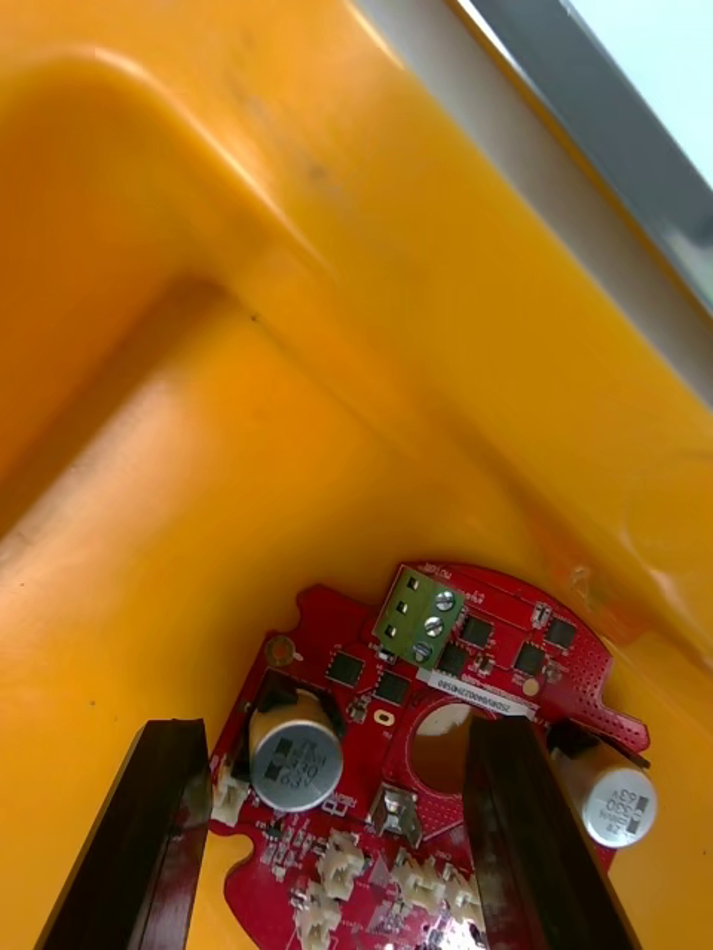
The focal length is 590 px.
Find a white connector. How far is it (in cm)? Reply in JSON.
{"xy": [342, 863], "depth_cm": 10.9}
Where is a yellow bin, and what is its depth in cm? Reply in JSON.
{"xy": [233, 315], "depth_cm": 10.9}
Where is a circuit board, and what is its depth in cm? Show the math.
Location: (401, 858)
Edges: (254, 941), (538, 590)
Apparent span = √((538 - 254)² + (941 - 590)²) = 452 px
Real span ≈ 8.9 cm
Depth = focal length · real span / apparent span = 590 · 8.9 / 452 = 11.6 cm
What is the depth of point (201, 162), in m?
0.098
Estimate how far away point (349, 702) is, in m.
0.115
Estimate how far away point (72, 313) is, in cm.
10.3
